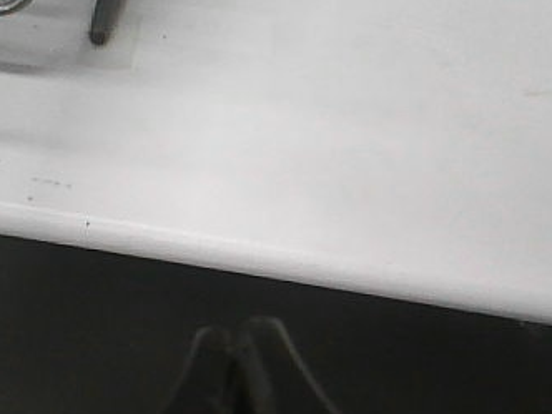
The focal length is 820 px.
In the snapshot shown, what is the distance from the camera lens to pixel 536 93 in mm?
458

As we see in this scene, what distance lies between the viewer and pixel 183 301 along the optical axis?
1131 mm

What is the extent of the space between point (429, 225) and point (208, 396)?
13.11 inches

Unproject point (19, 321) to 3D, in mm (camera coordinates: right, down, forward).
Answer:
(-381, 170, 1209)

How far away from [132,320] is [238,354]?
1.139m

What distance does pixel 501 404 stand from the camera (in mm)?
1183

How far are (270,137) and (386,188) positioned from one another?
0.216 feet

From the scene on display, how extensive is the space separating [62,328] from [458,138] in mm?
894

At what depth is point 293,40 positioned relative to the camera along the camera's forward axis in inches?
18.21

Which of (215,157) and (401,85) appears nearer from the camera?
(215,157)

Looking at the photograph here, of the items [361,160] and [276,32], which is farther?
[276,32]

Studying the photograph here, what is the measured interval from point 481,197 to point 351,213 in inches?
2.66

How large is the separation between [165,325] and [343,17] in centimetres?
81.0

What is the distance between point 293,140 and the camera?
431mm

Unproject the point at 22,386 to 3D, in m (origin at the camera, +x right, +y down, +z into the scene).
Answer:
(-0.364, 0.257, 1.176)

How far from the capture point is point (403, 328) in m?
1.097

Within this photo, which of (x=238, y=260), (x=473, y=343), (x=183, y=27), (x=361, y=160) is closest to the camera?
(x=238, y=260)

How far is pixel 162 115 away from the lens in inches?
16.99

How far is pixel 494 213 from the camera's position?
1.377ft

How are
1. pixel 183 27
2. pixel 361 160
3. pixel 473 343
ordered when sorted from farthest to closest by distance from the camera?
pixel 473 343, pixel 183 27, pixel 361 160

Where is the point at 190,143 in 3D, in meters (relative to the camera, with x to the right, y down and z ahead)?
(-0.045, -0.033, 0.425)

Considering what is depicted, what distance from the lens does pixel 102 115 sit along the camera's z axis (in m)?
0.428

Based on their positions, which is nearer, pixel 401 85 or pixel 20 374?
pixel 401 85
